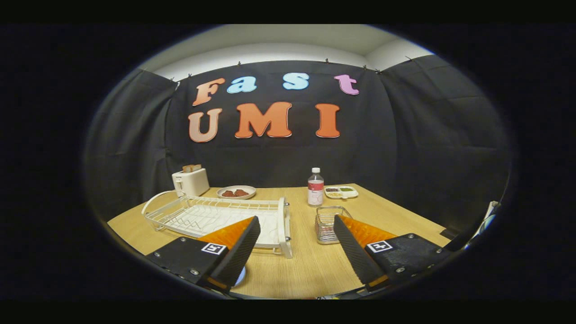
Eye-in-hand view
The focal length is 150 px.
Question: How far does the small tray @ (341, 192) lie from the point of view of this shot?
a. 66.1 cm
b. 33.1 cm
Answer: a. 66.1 cm

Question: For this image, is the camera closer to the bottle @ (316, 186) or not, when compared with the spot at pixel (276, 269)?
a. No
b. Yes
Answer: a. No

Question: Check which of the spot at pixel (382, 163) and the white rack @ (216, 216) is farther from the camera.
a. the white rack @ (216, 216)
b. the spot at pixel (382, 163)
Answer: b. the spot at pixel (382, 163)

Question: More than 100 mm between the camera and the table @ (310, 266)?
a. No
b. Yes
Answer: b. Yes

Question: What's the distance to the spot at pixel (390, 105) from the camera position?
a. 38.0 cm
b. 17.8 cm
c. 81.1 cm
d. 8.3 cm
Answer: c. 81.1 cm

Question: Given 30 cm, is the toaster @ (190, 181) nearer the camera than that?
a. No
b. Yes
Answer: a. No

